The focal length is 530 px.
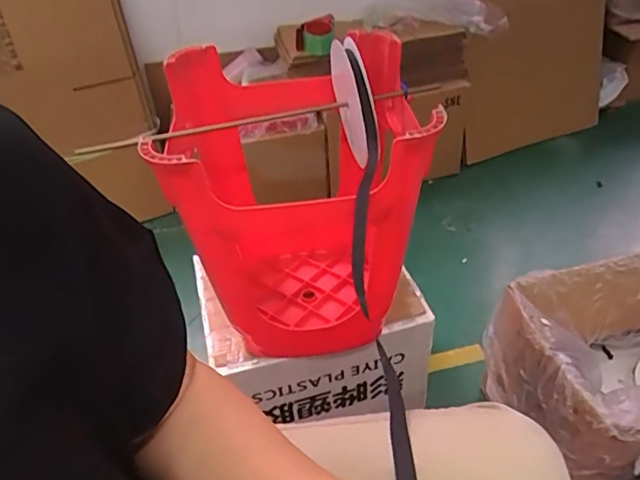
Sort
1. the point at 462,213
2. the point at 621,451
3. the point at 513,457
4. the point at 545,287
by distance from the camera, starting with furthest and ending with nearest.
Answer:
the point at 462,213, the point at 545,287, the point at 621,451, the point at 513,457

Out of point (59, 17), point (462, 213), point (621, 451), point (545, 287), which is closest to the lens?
point (621, 451)

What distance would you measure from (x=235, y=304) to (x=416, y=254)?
0.936 m

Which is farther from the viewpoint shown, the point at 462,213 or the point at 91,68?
the point at 462,213

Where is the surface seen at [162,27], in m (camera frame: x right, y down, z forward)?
(-0.487, -0.659, 1.628)

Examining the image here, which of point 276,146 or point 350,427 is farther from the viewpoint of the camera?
point 276,146

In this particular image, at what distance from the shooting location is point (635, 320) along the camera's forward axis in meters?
1.061

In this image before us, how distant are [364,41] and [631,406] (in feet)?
2.244

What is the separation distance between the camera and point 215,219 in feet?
2.082

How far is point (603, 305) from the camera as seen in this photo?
1.037m

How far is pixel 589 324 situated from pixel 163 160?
890 millimetres

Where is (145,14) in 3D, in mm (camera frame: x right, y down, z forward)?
(-536, -690, 1612)

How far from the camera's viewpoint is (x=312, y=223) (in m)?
1.037

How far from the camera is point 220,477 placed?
34.0 centimetres

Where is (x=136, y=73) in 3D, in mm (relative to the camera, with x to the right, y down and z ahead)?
(-553, -500, 1579)

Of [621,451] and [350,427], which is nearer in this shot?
[350,427]

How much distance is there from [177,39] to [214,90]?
933 millimetres

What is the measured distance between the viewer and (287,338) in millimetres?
860

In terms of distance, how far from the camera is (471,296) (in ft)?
5.065

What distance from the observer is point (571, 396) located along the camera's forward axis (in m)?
0.824

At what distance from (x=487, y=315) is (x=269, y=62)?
101.7 centimetres

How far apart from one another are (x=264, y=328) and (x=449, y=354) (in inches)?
23.38

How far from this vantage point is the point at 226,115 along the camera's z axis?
839 millimetres
